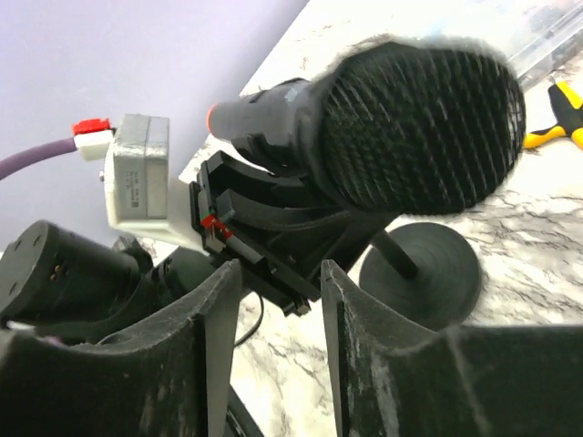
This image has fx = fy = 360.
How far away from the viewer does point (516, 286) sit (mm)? 290 millimeters
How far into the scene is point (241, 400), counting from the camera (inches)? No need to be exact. 16 inches
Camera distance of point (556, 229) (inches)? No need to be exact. 11 inches
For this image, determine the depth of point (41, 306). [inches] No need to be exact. 7 inches
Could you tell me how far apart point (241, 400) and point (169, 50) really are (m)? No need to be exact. 0.60 meters
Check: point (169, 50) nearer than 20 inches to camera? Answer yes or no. no
